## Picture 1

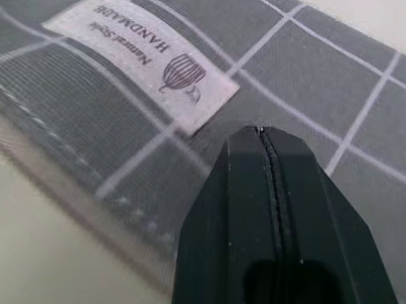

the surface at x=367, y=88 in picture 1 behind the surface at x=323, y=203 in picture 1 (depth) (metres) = 0.062
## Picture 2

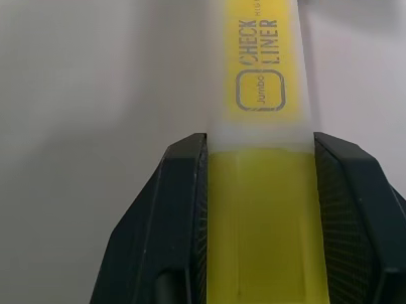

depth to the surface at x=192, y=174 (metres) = 0.074
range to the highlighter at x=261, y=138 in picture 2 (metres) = 0.089
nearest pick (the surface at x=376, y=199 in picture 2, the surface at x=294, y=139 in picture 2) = surface at x=376, y=199 in picture 2
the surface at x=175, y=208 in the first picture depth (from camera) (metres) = 0.090
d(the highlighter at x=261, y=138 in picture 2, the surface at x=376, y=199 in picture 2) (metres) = 0.030
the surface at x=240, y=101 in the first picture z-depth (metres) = 0.113
